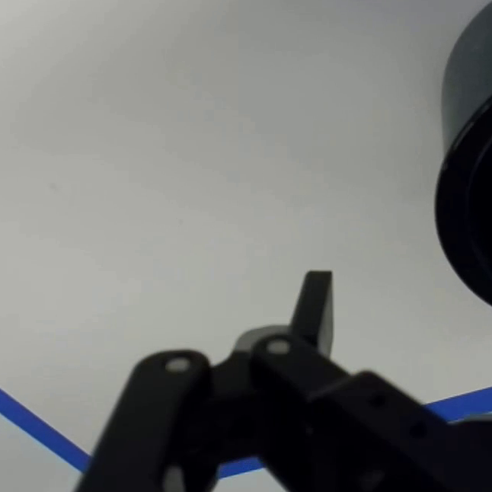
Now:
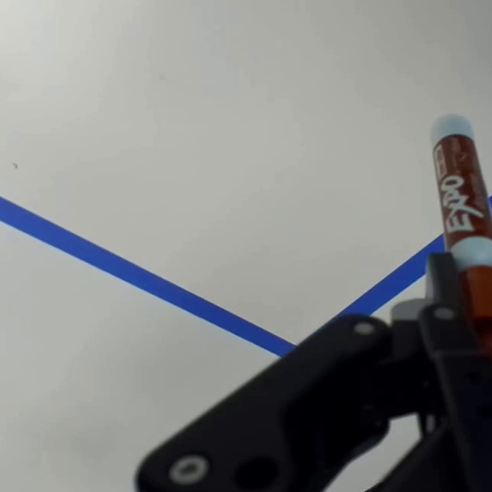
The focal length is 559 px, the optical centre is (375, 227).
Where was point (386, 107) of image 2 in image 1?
hidden
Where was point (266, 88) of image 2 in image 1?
[176, 239]
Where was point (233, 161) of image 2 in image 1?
[111, 294]
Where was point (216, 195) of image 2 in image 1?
[79, 319]
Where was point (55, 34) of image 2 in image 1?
out of view
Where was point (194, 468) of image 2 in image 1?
on the gripper
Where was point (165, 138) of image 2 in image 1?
[35, 247]
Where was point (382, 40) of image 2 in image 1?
[326, 239]
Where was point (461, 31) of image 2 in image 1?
[414, 260]
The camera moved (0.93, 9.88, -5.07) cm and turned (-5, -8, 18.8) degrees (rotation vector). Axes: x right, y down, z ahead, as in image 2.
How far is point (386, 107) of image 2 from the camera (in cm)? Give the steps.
Match in image 1: hidden, so can't triangulate
Estimated depth ≈ 37.8 cm
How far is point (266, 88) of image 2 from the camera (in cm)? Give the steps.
Match in image 1: (176, 239)
Lens distortion: small
Without the rotation = (176, 239) rotated by (5, 8, -18.8) degrees = (265, 240)
Disparity in y = 240 - 88 = 152 px
Pixels from centre = 240 - 227 = 13 px
Depth = (focal length × move down - pixels from centre × move ahead) / disparity = (559 × 9.88 - 13 × (-5.07)) / 152 = (5522.92 - (-65.91)) / 152 = 5588.83 / 152 = 36.8 cm
